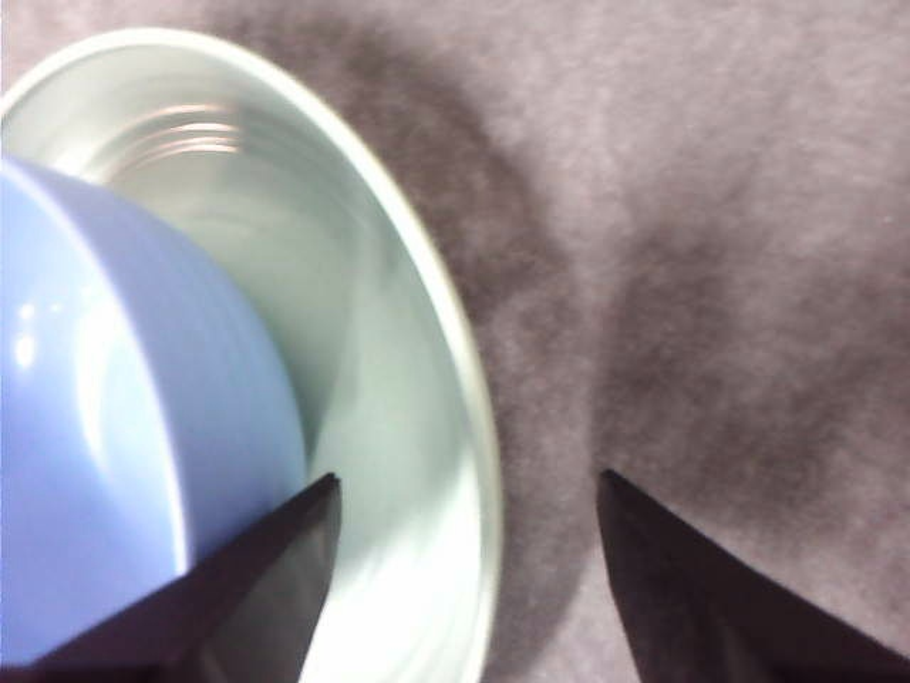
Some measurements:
how far ahead of the gripper tips is the bowl seen at (124, 508) along its axis
Use inches. Tell me briefly.
Answer: 1.0 inches ahead.
How far am I from the plate seen at (175, 120), measured at the fingertips (inches)? Tell me briefly.
Answer: Around 4.7 inches to the plate seen at (175, 120).
Where is the bowl seen at (124, 508) left-right relative to the gripper fingers, and how far (inches)? Tell me briefly.
Answer: Best guess: 3.3 inches left.
